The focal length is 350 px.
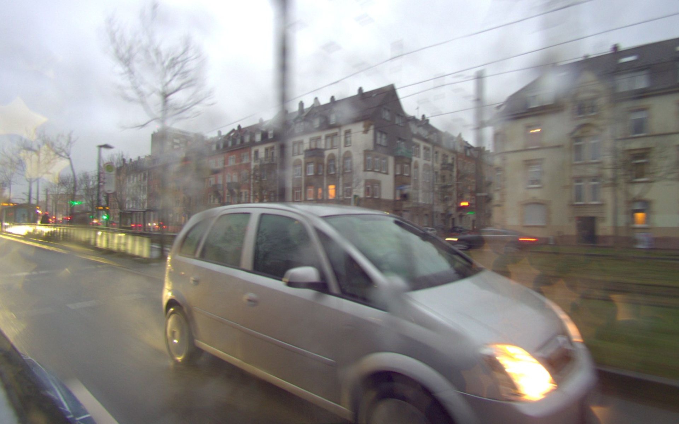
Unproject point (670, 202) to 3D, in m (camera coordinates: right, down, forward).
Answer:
(25.52, -0.58, 26.79)

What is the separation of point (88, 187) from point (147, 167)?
11.4 metres

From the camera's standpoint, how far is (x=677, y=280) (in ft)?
31.3

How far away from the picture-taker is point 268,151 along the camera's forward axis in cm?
5963

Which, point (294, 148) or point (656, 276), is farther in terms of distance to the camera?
point (294, 148)

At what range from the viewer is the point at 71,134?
20.1 m

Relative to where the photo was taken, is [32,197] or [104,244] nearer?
[104,244]

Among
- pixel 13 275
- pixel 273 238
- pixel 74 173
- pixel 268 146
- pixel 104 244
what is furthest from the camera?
pixel 268 146

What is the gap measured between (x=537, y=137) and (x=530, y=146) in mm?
985

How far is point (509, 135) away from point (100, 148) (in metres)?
33.6

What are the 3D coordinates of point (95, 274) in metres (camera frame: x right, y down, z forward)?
(-6.62, 1.70, 9.78)

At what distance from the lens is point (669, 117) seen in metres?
27.0

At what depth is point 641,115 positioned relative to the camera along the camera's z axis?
28.2 metres

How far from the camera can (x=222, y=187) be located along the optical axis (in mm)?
68623

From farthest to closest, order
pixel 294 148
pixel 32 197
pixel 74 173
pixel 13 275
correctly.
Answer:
pixel 294 148, pixel 32 197, pixel 74 173, pixel 13 275

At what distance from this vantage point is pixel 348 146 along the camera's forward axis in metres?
48.1

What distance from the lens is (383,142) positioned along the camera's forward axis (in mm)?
48464

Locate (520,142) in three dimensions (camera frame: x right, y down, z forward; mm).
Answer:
(17780, -6345, 33791)

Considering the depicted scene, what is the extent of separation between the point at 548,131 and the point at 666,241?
40.0 ft

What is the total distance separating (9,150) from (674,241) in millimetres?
51729

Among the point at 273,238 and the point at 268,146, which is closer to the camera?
the point at 273,238

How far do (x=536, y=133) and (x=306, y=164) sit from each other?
97.5 feet

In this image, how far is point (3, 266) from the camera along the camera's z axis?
37.5 ft
